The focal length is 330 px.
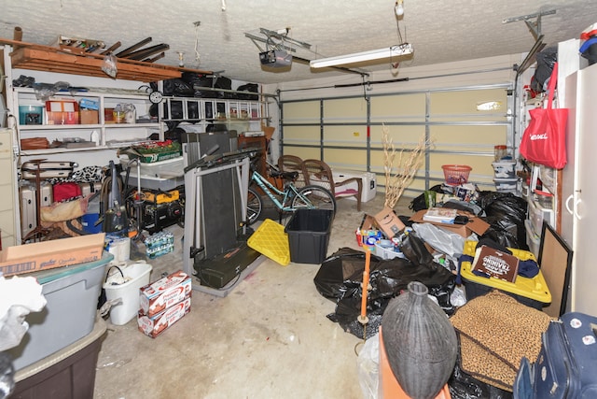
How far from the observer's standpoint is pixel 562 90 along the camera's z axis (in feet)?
7.36

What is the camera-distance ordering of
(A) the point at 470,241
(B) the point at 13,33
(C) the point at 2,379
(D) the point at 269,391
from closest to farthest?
(C) the point at 2,379 < (D) the point at 269,391 < (A) the point at 470,241 < (B) the point at 13,33

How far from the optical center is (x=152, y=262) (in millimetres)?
3523

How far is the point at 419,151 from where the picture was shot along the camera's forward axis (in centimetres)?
632

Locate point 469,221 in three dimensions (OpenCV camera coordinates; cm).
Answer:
(177, 23, 338)

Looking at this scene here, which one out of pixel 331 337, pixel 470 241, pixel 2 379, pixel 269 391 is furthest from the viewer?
pixel 470 241

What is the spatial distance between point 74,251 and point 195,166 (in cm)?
136

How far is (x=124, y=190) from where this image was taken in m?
3.75

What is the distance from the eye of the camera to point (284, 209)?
14.2 ft

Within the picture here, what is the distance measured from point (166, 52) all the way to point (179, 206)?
7.07ft

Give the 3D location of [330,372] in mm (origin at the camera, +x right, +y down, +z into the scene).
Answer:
(191, 1025, 1944)

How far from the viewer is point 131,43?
3906 mm

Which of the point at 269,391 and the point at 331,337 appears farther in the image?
the point at 331,337

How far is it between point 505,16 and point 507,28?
571 millimetres

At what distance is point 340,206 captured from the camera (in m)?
5.88

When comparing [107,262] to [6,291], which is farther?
[107,262]

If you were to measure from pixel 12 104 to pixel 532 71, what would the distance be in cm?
666

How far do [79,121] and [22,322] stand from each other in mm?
4232

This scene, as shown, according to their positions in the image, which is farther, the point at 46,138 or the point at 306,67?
the point at 306,67

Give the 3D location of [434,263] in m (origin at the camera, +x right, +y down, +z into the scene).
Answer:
(1.12, 0.53, 2.70)

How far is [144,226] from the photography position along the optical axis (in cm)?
369

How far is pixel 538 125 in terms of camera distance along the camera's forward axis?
2268mm

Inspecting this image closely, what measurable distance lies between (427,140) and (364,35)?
3086mm
